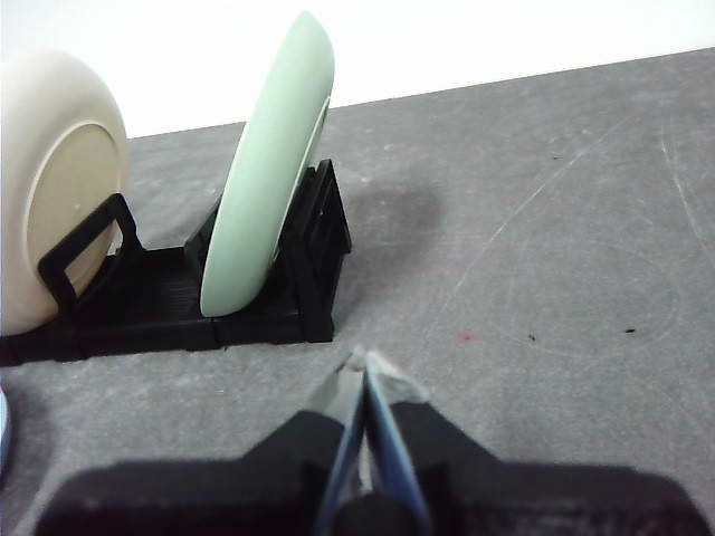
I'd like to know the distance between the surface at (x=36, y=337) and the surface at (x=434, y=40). The distance is about 57.2 centimetres.
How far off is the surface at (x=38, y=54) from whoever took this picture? Approximately 29.5 centimetres.
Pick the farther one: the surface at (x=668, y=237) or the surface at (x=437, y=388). The surface at (x=668, y=237) is the farther one.
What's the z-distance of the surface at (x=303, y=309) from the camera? Somewhere near 31.2 centimetres.
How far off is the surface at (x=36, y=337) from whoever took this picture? Around 35.1 centimetres.
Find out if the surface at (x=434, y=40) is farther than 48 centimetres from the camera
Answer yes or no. yes
